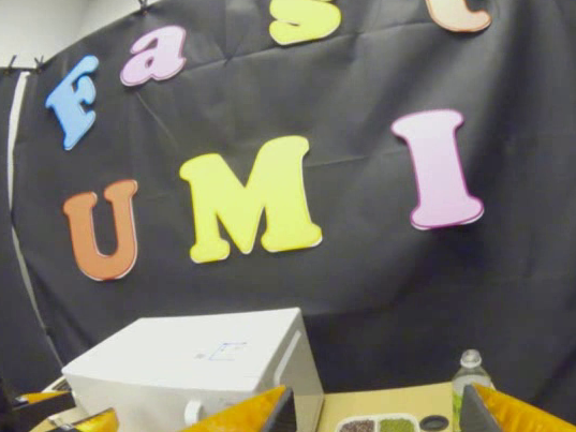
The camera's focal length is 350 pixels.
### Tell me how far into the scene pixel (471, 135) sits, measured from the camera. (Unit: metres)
0.694 m.

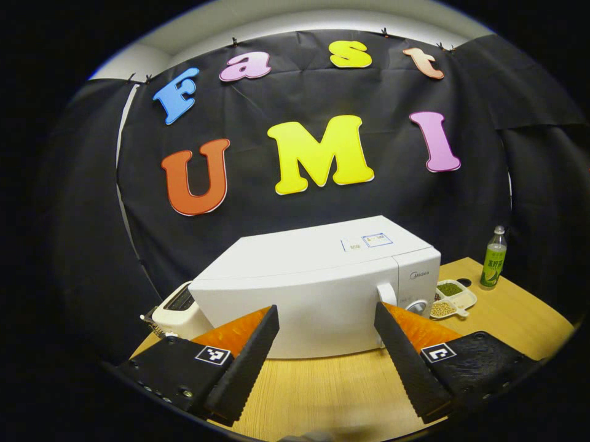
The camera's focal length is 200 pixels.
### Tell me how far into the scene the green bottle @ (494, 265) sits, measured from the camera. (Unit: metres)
0.281 m.

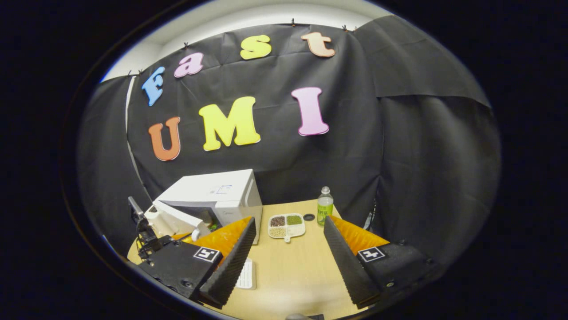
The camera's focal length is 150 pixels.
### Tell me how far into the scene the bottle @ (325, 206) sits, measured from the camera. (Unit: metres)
0.476 m.

